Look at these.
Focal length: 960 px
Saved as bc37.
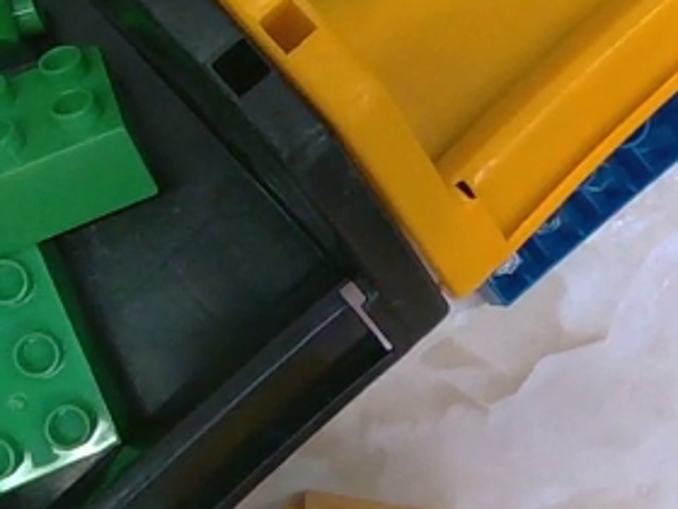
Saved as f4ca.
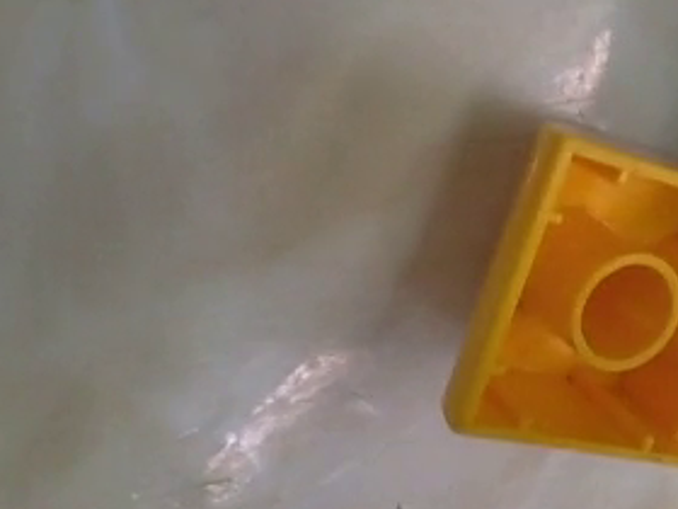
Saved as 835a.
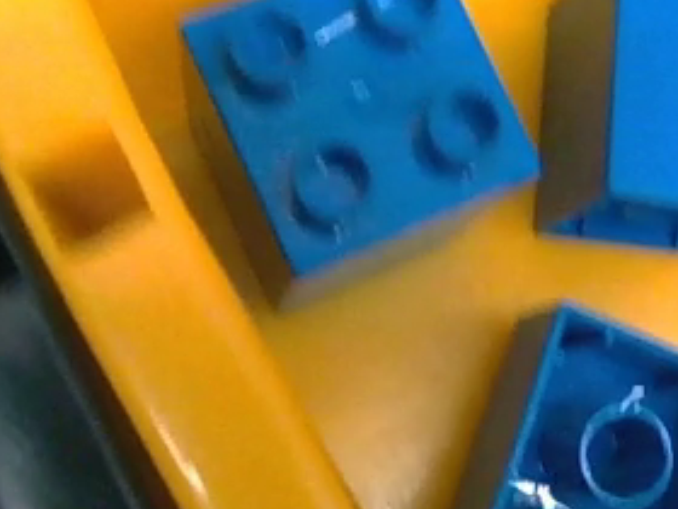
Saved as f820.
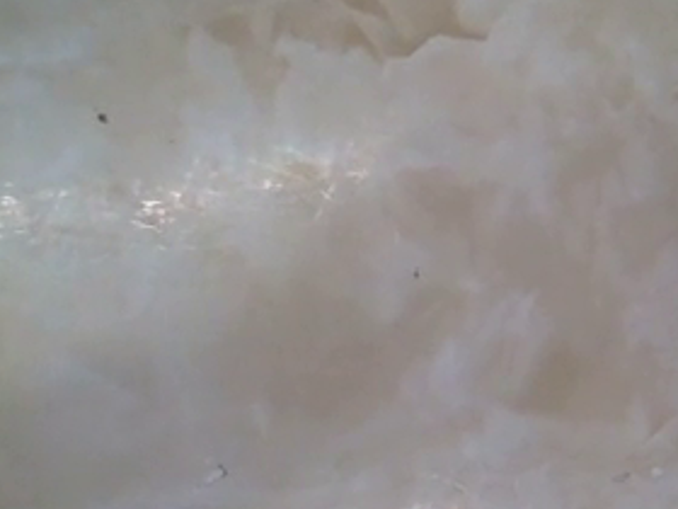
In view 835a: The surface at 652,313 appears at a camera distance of 14.6 cm.
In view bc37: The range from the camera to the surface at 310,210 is 17.6 cm.
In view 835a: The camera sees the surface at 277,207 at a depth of 11.0 cm.
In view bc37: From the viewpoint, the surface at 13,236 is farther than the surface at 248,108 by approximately 5.0 cm.
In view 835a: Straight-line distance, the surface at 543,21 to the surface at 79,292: 10.6 cm.
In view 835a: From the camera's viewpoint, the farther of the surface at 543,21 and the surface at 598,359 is the surface at 543,21.
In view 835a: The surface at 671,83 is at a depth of 11.9 cm.
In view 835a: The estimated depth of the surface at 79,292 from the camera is 6.6 cm.
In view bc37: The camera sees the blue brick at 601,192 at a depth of 21.5 cm.
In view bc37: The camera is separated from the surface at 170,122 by 22.7 cm.
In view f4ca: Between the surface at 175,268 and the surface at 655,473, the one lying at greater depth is the surface at 655,473.
